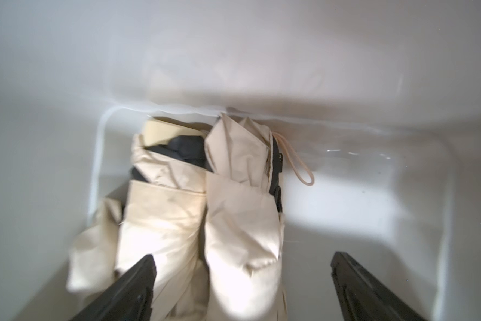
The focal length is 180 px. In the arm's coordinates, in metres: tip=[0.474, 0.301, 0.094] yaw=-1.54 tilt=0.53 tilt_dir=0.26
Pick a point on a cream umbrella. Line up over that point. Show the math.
Cream umbrella: pixel (242, 221)
Where the gripper would land: (254, 247)
Error right in the picture ≈ -0.008 m
Error up in the picture ≈ 0.015 m
Picture right, in the arm's axes = (cos(yaw), sin(yaw)) = (cos(-1.54), sin(-1.54)) = (0.031, -1.000)
Picture up, in the arm's axes = (-sin(yaw), cos(yaw)) = (1.000, 0.031)
Move = error right × picture right + error up × picture up = -0.008 × (0.031, -1.000) + 0.015 × (1.000, 0.031) = (0.015, 0.008) m
Target = tip + move = (0.474, 0.301) + (0.015, 0.008) = (0.489, 0.309) m
Length of the move = √(0.015² + 0.008²) = 0.017 m
Already lined up (within 0.02 m)? 0.017 < 0.02, so yes
